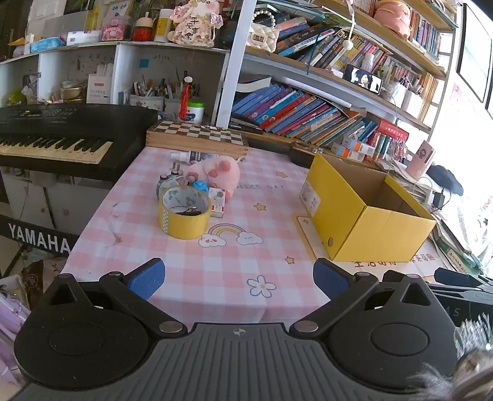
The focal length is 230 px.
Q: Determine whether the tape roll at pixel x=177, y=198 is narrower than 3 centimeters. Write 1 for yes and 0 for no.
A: 0
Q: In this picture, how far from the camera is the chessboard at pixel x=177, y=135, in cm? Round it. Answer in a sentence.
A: The camera is separated from the chessboard at pixel x=177, y=135 by 58 centimeters.
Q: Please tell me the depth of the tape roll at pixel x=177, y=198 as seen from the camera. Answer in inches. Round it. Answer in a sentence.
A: The distance from the camera to the tape roll at pixel x=177, y=198 is 15 inches.
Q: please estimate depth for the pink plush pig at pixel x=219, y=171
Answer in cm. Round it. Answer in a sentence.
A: Along the camera's viewing axis, the pink plush pig at pixel x=219, y=171 is 42 centimeters out.
